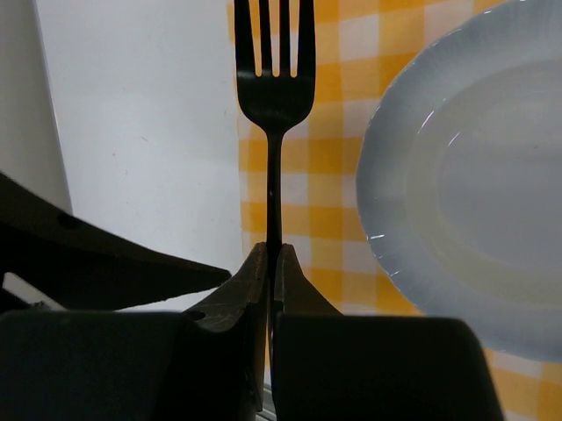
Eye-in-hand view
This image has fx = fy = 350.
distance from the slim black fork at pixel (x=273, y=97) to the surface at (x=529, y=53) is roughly 0.13 m
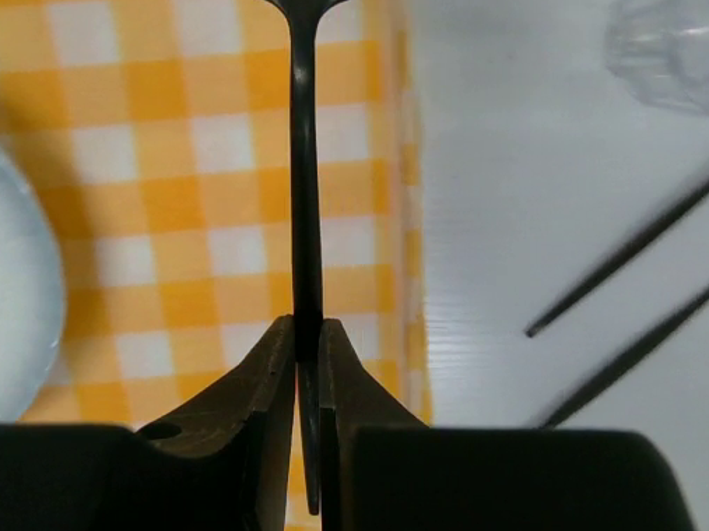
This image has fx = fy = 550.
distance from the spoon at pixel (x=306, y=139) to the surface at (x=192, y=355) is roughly 0.18 m
